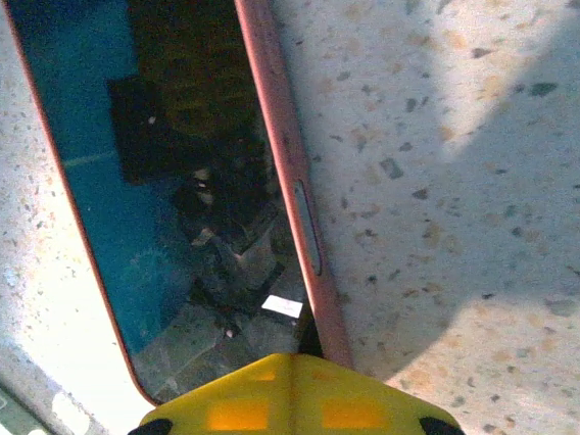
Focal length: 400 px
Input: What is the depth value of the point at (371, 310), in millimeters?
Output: Around 91 millimeters.
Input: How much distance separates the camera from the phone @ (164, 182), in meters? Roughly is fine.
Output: Around 0.10 meters.
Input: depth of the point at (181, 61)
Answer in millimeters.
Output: Around 90 millimeters.
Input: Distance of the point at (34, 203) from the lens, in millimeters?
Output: Around 144 millimeters.
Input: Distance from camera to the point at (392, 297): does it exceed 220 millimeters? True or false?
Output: False.
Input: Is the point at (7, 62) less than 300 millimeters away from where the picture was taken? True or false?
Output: True.
